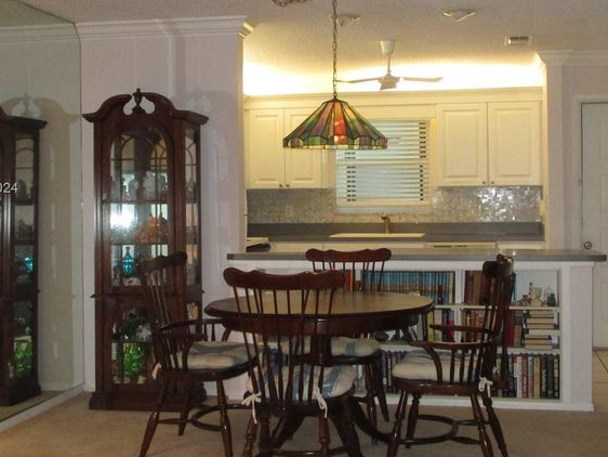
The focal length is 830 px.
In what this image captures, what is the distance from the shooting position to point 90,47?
555cm

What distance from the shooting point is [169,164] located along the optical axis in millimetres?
5051

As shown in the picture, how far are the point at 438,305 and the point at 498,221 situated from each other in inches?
127

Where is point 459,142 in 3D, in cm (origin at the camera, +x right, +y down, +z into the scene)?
(146, -81, 771)

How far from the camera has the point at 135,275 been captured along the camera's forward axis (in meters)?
5.14

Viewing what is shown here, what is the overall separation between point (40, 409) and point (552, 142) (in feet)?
13.9

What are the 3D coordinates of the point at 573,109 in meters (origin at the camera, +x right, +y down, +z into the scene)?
(2.17, -0.95, 6.55)

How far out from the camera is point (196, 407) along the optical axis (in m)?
4.88

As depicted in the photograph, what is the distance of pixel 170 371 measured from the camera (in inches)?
161

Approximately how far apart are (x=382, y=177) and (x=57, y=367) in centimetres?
395

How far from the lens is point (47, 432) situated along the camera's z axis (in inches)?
183

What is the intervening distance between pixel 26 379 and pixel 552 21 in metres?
4.02

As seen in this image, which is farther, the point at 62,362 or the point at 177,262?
the point at 62,362

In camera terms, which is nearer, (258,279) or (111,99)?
(258,279)

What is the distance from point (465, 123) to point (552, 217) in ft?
5.05

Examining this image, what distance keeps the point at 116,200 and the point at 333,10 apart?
68.9 inches

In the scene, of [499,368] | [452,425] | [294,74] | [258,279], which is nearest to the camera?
[258,279]

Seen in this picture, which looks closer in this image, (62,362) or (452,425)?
(452,425)

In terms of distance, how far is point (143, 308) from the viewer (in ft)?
16.9

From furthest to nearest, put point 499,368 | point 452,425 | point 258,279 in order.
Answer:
point 499,368, point 452,425, point 258,279

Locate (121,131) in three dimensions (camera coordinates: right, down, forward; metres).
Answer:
(-1.11, -0.59, 5.07)

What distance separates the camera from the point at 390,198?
823 centimetres

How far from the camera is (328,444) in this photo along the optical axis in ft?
11.3
